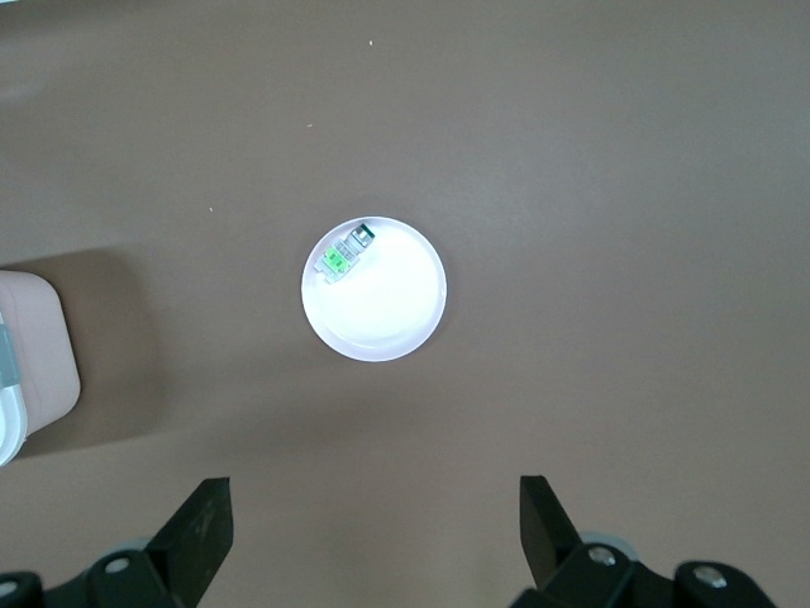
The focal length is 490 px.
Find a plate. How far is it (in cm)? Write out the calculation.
Position in the image: (375, 316)
Edge pixels: (301, 289), (446, 289)
Size in pixels = 446 - 301 = 145 px
Real size ≈ 18.5 cm
Depth = focal length · real size / size in pixels = 490 · 18.5 / 145 = 62.5 cm
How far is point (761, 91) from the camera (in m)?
0.615
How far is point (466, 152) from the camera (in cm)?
62.4
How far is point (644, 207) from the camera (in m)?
0.628
